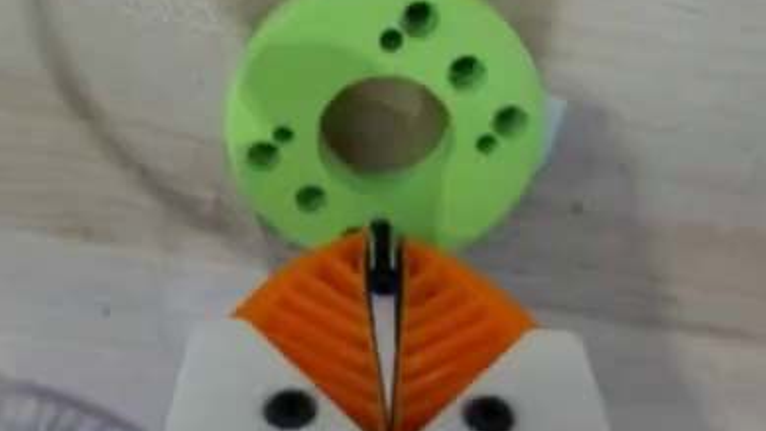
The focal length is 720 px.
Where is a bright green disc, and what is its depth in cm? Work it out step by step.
Pixel: (386, 20)
Endpoints: (229, 103), (540, 107)
Apparent size = √((540 − 229)² + (107 − 103)²) = 311 px
Actual size ≈ 8.5 cm
Distance from the camera = focal length × actual size ÷ apparent size = 720 × 8.5 ÷ 311 = 19.7 cm
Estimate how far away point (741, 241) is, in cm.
24.6
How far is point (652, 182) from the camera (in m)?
0.23
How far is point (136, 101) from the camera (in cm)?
21.6
